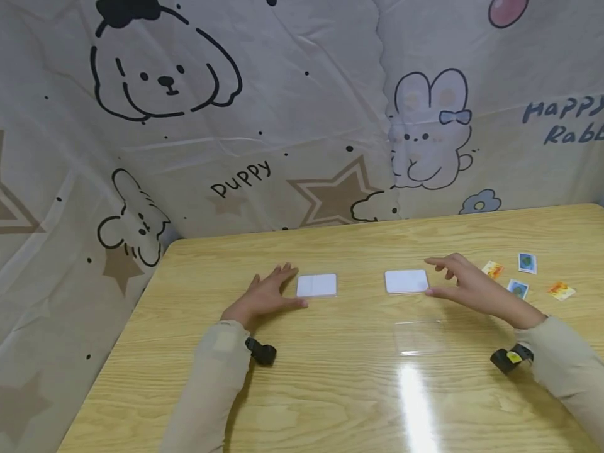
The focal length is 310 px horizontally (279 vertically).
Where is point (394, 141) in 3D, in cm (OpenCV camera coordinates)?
(17.2, -17.4, 55.7)

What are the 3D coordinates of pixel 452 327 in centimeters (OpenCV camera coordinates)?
(24.9, 18.7, 48.8)

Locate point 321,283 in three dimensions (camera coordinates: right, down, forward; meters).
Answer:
(0.039, 0.124, 0.606)

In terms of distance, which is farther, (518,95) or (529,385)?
(518,95)

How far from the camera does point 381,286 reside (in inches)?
22.76

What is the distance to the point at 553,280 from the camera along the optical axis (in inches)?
20.02

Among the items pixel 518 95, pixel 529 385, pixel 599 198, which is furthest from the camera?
pixel 599 198

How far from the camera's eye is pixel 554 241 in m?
0.564

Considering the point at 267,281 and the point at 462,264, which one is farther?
the point at 267,281

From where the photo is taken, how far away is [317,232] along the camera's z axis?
724 millimetres

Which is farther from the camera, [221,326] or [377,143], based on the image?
[377,143]

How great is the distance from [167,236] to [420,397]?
67.4 centimetres

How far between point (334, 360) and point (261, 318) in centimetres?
15.9

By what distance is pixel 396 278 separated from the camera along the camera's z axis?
1.880 feet

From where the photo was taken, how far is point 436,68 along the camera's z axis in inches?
18.25

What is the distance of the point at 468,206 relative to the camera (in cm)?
65.3

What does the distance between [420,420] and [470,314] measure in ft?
0.659

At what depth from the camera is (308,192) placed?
65.9 centimetres

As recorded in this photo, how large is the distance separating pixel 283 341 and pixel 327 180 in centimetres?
34.7

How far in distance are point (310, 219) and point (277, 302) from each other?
244mm

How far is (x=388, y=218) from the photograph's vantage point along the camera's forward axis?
70.4cm

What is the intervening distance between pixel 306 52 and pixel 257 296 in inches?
17.31

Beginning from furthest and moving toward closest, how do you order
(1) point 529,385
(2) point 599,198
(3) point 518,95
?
(2) point 599,198 → (3) point 518,95 → (1) point 529,385
